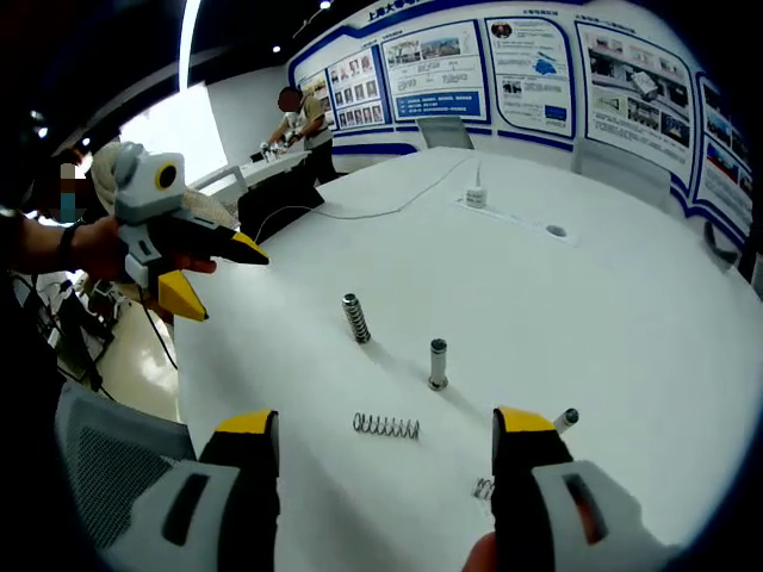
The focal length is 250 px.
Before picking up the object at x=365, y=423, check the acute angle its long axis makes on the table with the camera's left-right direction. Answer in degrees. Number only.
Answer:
11
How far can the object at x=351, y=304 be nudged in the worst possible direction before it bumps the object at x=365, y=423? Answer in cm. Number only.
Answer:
7.9
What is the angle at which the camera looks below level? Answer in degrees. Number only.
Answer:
39
